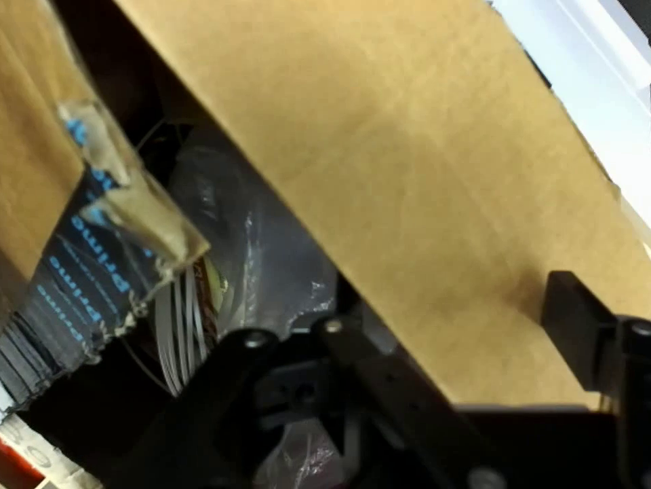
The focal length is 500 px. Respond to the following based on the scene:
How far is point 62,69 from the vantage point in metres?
0.112

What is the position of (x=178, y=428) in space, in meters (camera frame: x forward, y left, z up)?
(0.089, 0.025, -0.032)

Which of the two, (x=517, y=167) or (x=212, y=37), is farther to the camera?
(x=517, y=167)

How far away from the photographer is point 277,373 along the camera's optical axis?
0.111m

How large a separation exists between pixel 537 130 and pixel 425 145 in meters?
0.050

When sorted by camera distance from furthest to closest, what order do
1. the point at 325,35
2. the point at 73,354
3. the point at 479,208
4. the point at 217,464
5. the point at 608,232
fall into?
the point at 73,354 → the point at 608,232 → the point at 479,208 → the point at 325,35 → the point at 217,464

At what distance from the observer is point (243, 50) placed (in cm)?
12.9

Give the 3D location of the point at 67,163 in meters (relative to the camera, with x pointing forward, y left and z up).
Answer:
(0.140, 0.069, 0.022)

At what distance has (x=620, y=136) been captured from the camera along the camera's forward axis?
0.456 meters

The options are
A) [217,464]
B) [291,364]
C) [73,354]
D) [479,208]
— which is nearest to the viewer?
[217,464]

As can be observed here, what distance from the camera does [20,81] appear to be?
0.139 meters

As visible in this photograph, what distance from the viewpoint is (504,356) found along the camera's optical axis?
0.516 feet

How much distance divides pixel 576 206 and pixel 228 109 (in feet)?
0.425

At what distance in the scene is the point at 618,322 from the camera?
4.78 inches

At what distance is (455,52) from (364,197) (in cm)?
5.8

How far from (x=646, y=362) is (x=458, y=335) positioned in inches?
2.35

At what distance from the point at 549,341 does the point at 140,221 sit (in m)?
0.135

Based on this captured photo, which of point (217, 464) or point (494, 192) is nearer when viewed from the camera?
point (217, 464)

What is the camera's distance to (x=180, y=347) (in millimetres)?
300

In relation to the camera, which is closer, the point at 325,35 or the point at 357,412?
the point at 357,412

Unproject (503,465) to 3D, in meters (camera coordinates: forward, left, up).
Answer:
(0.070, -0.026, -0.032)

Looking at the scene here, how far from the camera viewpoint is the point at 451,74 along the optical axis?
0.509 feet

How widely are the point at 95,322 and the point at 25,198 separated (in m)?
0.046
